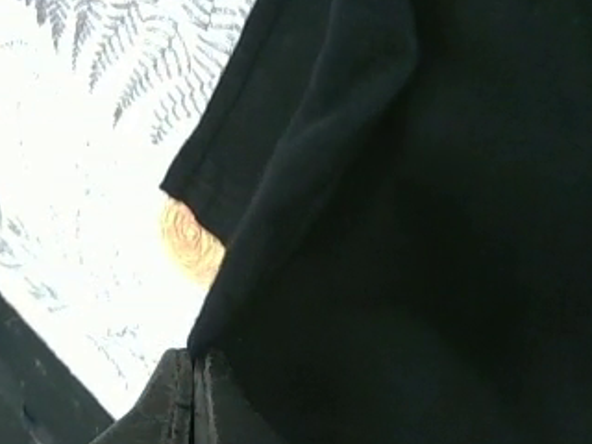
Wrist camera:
The nearer to the camera, of the spot at column 43, row 60 and the spot at column 382, row 283, is the spot at column 382, row 283.
The camera is separated from the spot at column 322, row 19 by 225mm.
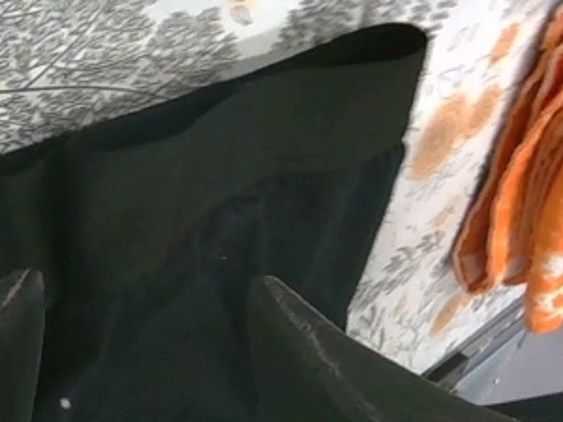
The nearer to the camera, of the spot at column 192, row 329 and the spot at column 92, row 353, is the spot at column 92, row 353.
The camera is separated from the spot at column 10, row 319 by 111mm.
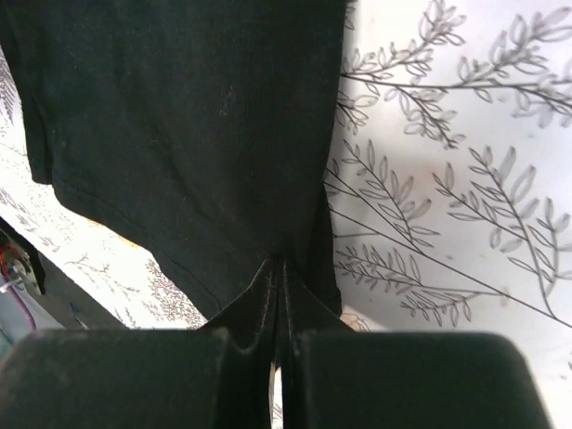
The nearer to the camera, of the spot at column 76, row 136 and the spot at column 279, row 157, is the spot at column 279, row 157.
The camera is separated from the spot at column 292, row 322 by 82mm.
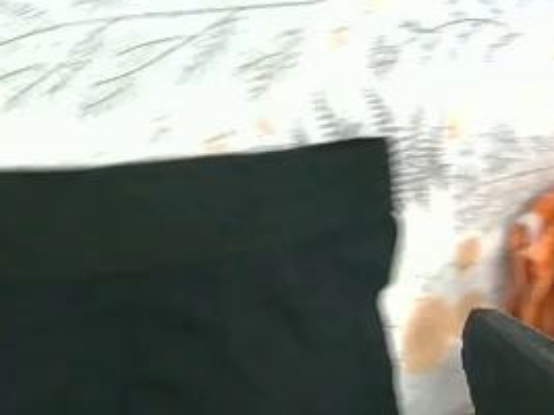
The nearer to the camera, of the spot at column 503, row 287 and the spot at column 111, row 254, is the spot at column 111, row 254.
The camera is separated from the spot at column 430, row 324 by 477mm.
